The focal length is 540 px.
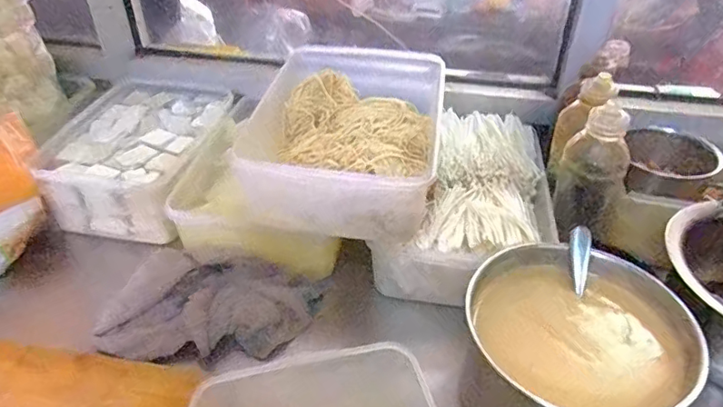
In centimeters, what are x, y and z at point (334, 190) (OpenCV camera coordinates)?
(-2.7, -1.3, 55.0)

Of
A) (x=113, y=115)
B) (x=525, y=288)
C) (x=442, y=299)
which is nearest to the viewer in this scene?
(x=525, y=288)

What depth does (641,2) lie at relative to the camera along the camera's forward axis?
1490mm

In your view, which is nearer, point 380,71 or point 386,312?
point 386,312

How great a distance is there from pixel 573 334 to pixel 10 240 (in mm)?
642

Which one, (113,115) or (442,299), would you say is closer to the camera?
(442,299)

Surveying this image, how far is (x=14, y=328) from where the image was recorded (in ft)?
2.054

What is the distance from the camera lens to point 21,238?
0.649 metres

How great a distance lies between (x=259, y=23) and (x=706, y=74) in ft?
3.715

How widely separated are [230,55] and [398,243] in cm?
47.3

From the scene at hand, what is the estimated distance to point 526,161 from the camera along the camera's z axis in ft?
2.356

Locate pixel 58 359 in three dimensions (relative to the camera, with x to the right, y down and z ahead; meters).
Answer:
(-0.305, 0.157, 0.542)

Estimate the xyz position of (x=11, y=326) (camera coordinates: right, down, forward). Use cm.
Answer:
(-40.8, 14.3, 62.6)

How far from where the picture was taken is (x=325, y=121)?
72.0 cm

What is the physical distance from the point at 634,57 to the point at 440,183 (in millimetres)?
991

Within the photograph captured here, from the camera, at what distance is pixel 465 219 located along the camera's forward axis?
24.86 inches

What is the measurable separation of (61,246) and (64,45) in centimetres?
41.1

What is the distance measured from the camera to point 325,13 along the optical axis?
152.5 centimetres

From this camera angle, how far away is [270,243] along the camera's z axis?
629mm

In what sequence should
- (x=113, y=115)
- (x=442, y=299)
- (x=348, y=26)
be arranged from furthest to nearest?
(x=348, y=26) > (x=113, y=115) > (x=442, y=299)

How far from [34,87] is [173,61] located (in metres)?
0.205

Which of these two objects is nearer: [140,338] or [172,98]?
[140,338]

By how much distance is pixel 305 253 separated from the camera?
24.65 inches
